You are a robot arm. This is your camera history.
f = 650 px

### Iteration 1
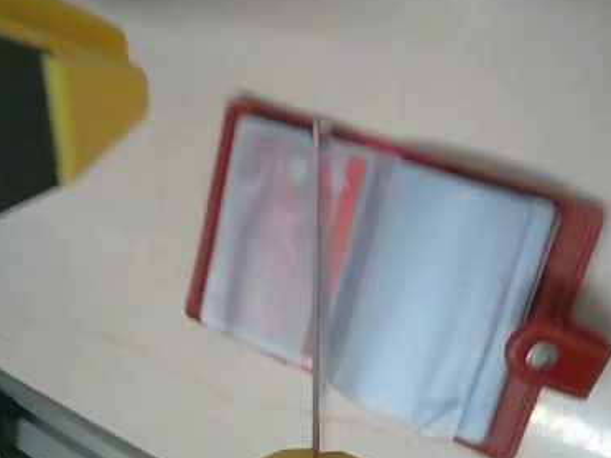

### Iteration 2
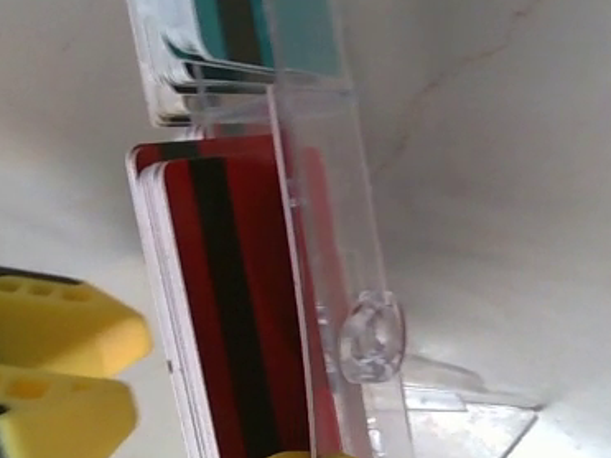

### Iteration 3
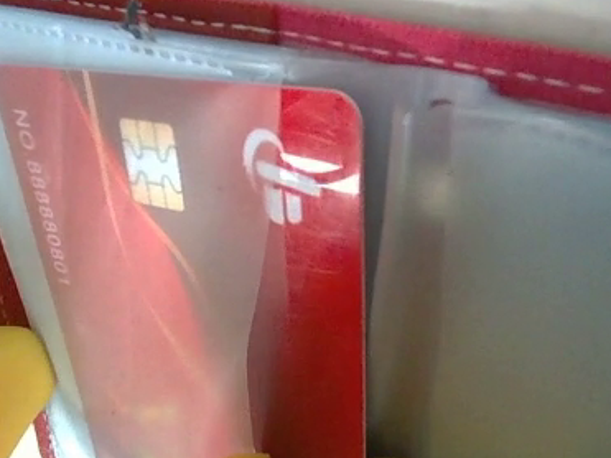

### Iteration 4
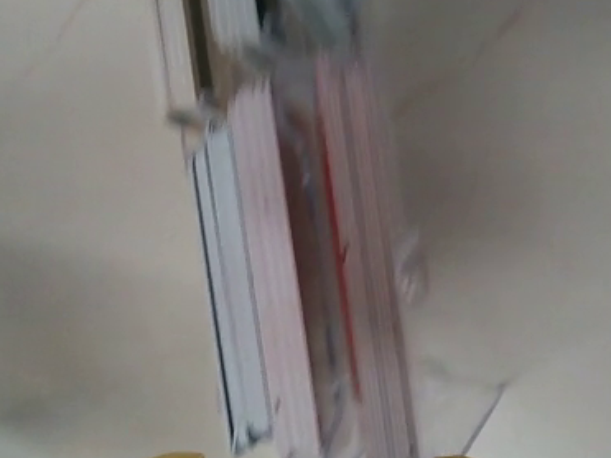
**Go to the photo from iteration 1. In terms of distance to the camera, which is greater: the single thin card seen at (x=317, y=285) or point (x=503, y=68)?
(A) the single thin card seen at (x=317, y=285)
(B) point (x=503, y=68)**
(A) the single thin card seen at (x=317, y=285)

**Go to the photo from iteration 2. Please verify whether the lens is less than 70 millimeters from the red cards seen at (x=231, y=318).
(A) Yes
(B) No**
(B) No

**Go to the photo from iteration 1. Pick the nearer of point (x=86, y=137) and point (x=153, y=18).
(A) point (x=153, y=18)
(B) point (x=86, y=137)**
(B) point (x=86, y=137)

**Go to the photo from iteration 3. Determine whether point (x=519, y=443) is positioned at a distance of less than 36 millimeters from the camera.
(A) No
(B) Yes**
(A) No

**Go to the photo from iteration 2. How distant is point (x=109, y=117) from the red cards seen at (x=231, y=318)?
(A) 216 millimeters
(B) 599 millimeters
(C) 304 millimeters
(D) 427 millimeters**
(A) 216 millimeters

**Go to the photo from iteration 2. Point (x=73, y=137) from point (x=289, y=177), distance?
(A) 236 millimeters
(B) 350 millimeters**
(A) 236 millimeters

